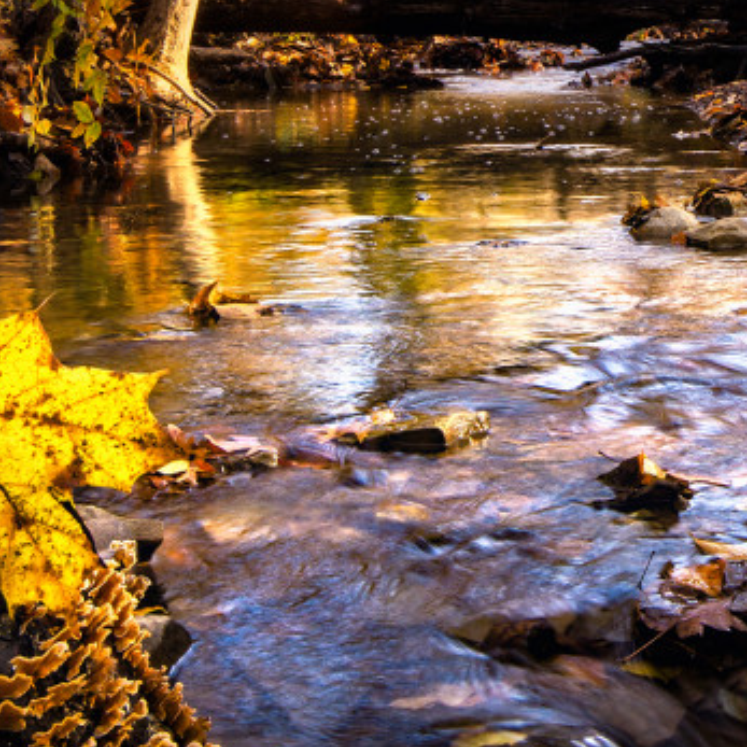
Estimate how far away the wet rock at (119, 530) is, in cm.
229.1
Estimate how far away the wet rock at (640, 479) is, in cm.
250.4
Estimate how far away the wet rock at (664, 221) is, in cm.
563.7
